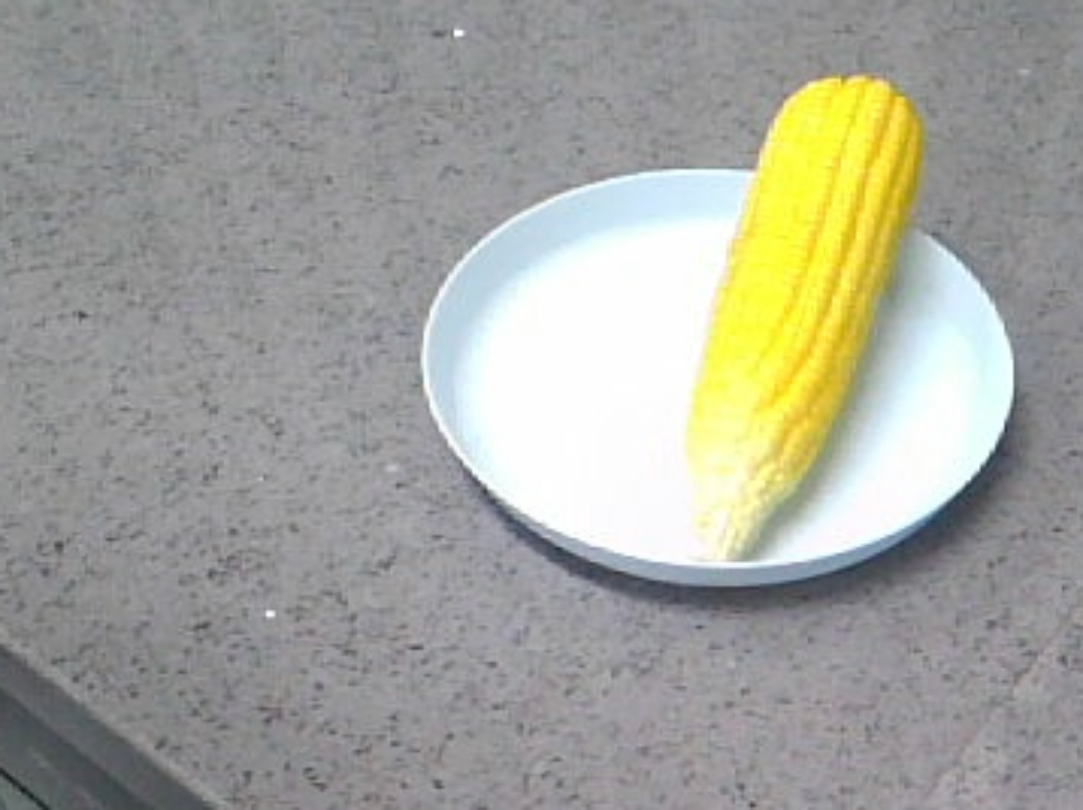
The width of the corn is 5cm.
